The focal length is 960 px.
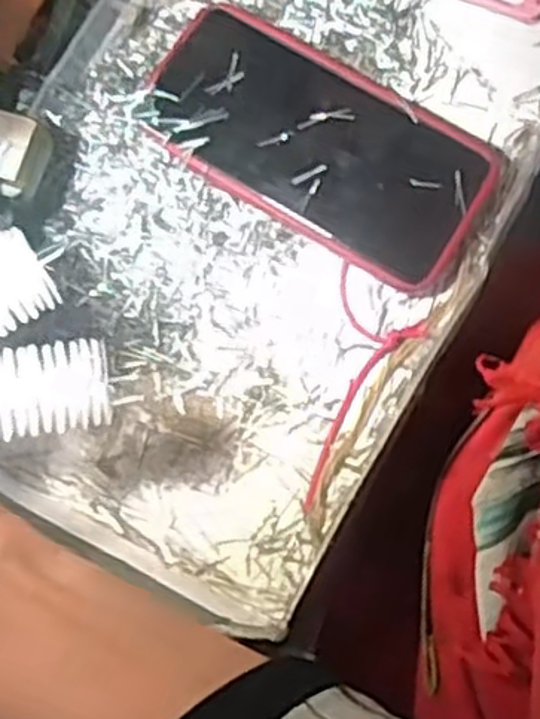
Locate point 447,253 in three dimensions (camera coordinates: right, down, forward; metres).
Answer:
(0.079, -0.047, 0.421)

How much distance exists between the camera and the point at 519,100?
446mm

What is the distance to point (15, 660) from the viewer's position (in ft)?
0.936

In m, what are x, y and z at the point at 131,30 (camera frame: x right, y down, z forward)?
(-0.066, -0.159, 0.467)

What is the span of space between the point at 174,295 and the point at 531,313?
0.191m

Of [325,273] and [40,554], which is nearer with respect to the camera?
[40,554]

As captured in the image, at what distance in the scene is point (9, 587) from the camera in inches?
11.72

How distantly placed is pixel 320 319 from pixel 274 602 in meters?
0.124

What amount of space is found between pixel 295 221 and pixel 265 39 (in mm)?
89

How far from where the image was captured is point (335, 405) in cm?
42.1

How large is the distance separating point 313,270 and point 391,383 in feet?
0.208

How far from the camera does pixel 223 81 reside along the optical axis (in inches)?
17.34

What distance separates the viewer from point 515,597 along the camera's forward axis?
1.066ft

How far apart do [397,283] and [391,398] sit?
0.051m

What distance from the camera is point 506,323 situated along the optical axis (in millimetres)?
498

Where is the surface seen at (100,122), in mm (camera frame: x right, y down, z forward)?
(-76, -108, 440)

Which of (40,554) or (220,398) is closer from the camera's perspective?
(40,554)

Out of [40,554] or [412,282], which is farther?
[412,282]

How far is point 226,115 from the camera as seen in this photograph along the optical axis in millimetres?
439

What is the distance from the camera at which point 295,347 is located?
1.412 ft

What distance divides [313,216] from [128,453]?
132 millimetres
